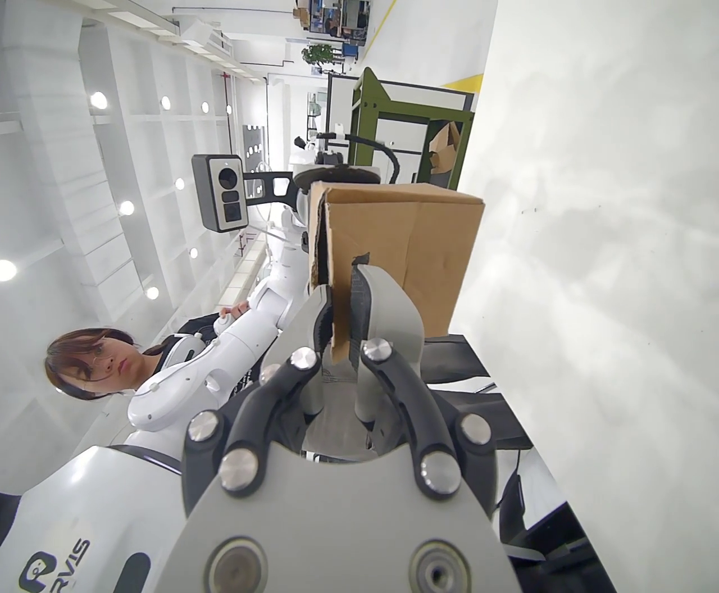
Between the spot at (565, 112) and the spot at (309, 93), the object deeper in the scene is the spot at (309, 93).
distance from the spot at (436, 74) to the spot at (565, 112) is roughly 183.8 centimeters
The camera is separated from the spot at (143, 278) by 399.4 centimeters.
